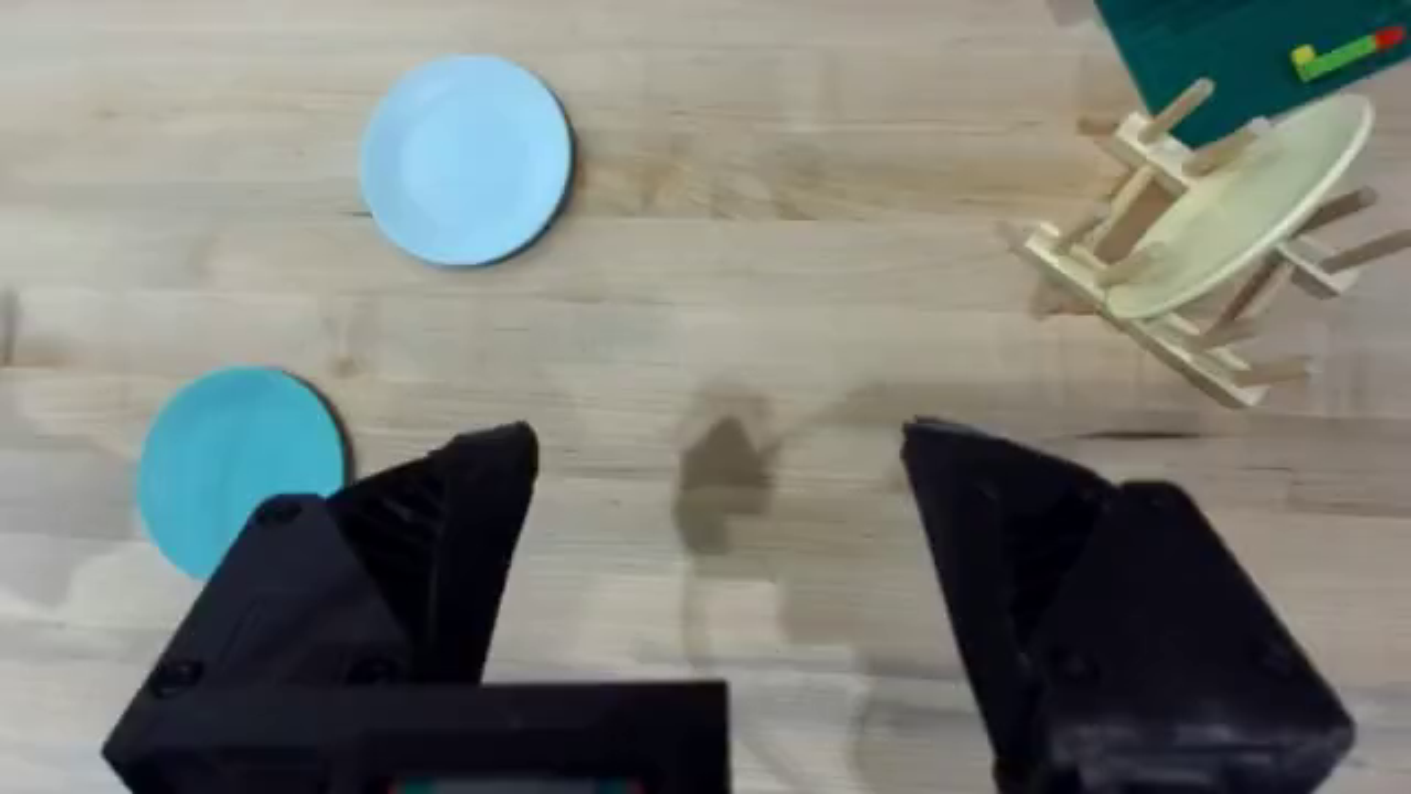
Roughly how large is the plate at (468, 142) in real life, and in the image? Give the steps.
True size ≈ 11.5 cm
Edge pixels: (362, 161), (572, 161)
Size in the image = 572 − 362 = 210 px
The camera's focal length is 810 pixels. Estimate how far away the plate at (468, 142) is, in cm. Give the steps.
Depth = focal length × true size / size in the image = 810 × 11.5 / 210 = 44.4 cm
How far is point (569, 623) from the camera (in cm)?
40.7
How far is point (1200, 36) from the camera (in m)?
0.397
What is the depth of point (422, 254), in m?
0.424
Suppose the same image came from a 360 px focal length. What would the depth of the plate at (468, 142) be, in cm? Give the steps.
Depth = focal length × true size / size in the image = 360 × 11.5 / 210 = 19.7 cm
